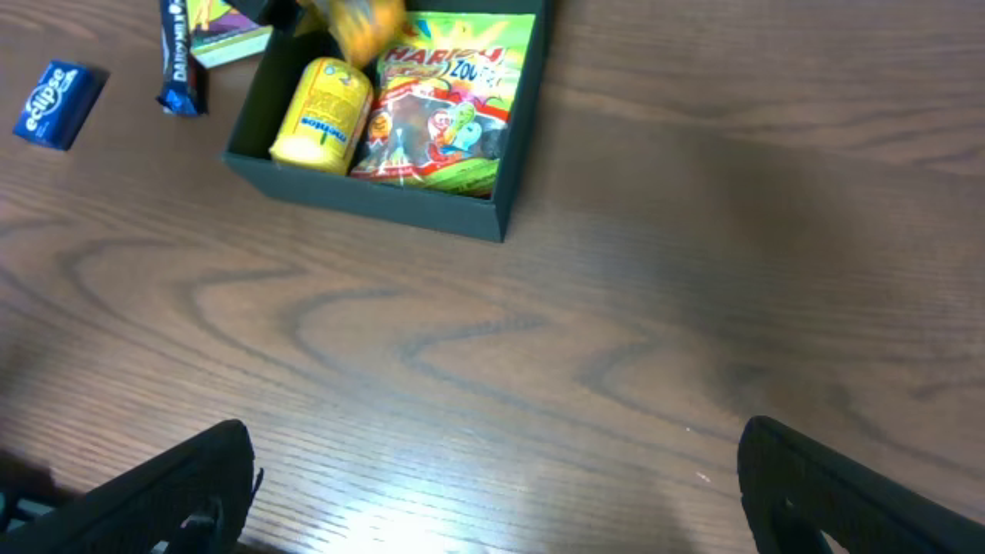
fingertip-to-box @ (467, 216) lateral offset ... Left: 1.6 centimetres.
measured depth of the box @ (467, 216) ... 35.1 centimetres.
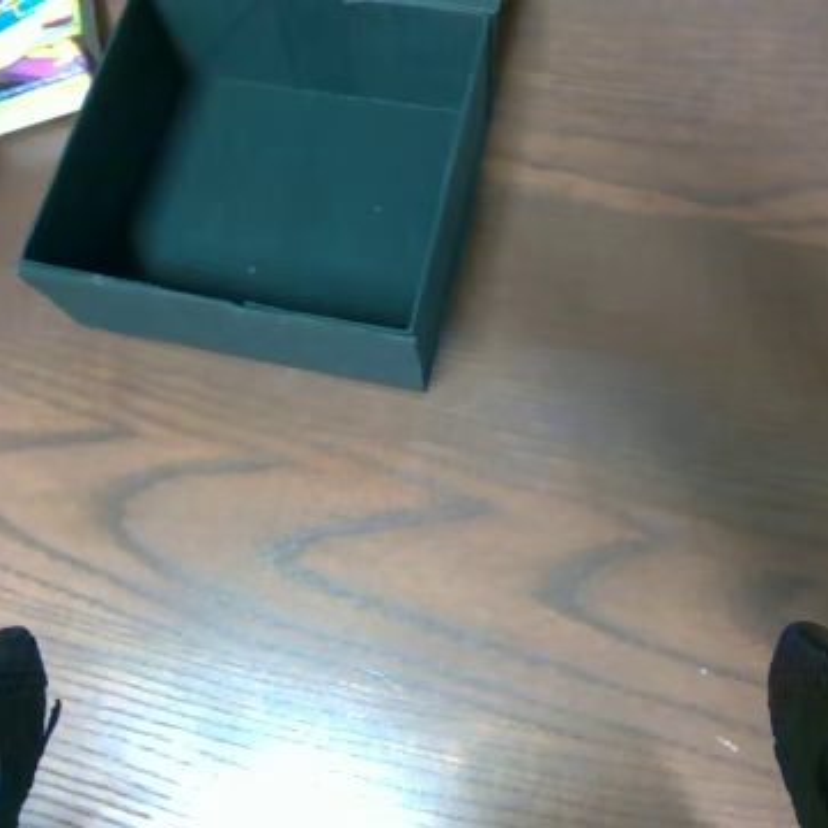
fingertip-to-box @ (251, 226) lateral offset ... Left: 8.7 centimetres.
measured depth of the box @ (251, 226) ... 43.6 centimetres.
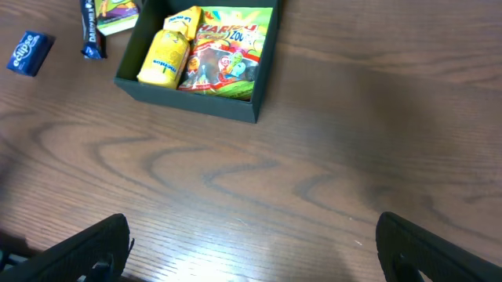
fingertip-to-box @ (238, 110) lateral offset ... Left: 1.6 centimetres.
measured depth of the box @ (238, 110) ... 35.1 centimetres.
